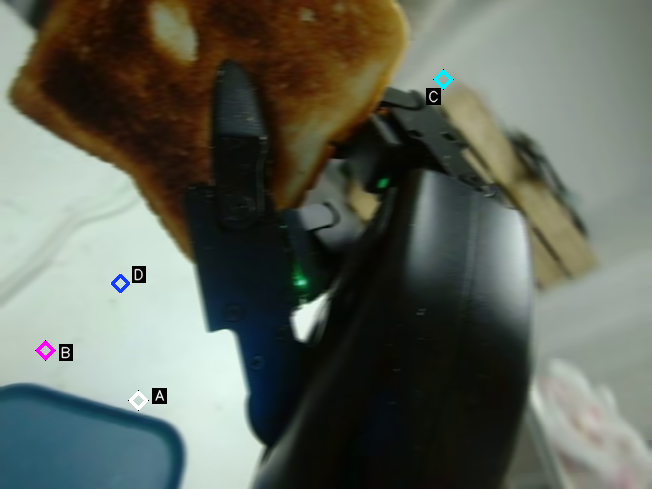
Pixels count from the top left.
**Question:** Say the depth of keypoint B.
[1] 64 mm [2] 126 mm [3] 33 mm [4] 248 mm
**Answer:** 4

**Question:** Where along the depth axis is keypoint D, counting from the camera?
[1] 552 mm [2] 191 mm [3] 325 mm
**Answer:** 3

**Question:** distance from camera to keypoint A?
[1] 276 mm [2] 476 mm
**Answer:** 1

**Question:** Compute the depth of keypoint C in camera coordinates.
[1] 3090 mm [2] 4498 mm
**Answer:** 1

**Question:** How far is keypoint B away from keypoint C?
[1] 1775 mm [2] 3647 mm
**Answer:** 2

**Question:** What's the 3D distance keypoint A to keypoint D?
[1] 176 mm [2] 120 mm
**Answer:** 2

